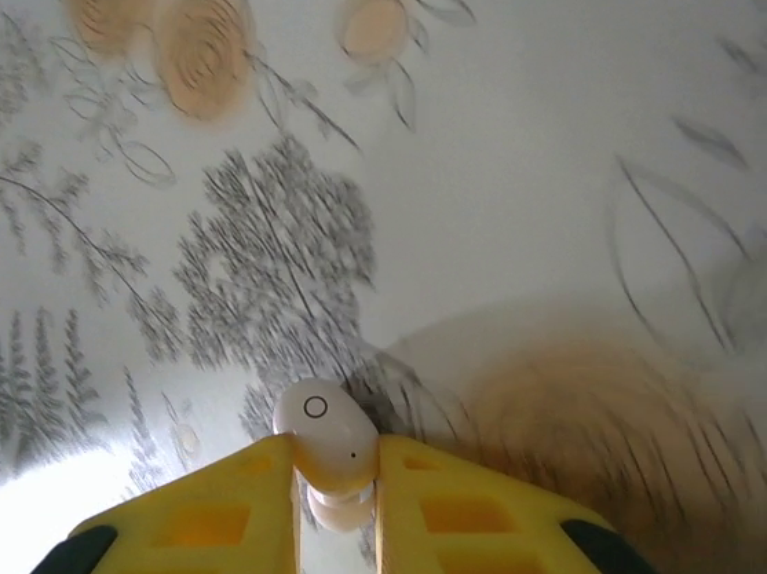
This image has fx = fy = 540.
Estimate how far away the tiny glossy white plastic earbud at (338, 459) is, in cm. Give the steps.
Real size ≈ 2.8 cm
Edge pixels: (301, 380), (367, 519)
Apparent size = √((367 - 301)² + (519 - 380)²) = 154 px
Depth = focal length × real size / apparent size = 540 × 2.8 / 154 = 9.8 cm
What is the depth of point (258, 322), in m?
0.113
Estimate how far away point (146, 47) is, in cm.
12.5
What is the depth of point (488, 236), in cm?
8.2
